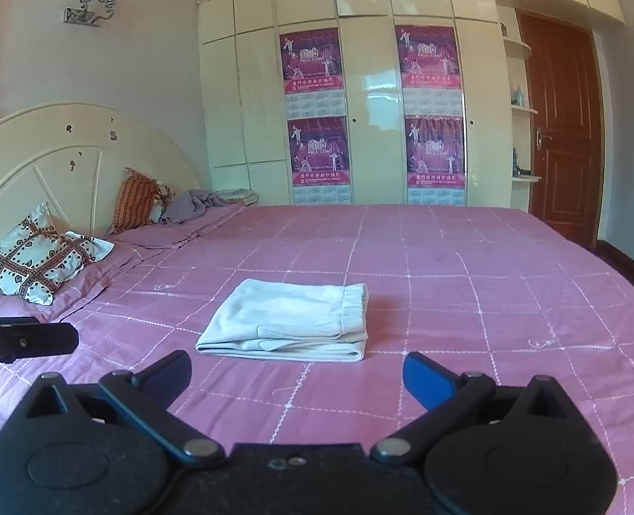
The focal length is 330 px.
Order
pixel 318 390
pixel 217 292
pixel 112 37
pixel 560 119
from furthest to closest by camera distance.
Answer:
1. pixel 560 119
2. pixel 112 37
3. pixel 217 292
4. pixel 318 390

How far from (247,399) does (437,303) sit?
0.438 m

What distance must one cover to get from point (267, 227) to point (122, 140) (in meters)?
0.898

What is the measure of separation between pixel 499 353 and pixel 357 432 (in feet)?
0.977

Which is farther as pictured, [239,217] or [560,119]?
[560,119]

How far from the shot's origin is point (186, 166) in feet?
6.300

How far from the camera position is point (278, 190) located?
2.272 m

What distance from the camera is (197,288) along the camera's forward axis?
2.718ft

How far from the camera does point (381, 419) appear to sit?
374mm

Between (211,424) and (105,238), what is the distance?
3.819 ft

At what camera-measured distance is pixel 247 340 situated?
547 mm

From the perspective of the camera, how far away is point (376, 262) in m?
0.878

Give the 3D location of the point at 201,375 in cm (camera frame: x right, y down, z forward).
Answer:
(-18.6, 19.1, 48.4)

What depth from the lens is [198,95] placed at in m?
2.053

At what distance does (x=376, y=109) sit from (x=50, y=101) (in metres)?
1.832

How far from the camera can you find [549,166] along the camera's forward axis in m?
2.200

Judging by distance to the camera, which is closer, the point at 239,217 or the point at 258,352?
the point at 258,352

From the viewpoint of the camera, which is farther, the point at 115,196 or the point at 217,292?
the point at 115,196

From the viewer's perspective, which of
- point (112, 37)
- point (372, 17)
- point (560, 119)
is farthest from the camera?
point (560, 119)

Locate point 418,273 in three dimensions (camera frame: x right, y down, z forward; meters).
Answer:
(0.255, 0.037, 0.796)

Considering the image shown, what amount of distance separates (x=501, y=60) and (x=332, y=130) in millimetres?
1309

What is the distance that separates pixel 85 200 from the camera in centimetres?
116.0

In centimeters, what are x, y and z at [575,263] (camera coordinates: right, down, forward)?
(76.8, 0.2, 75.1)
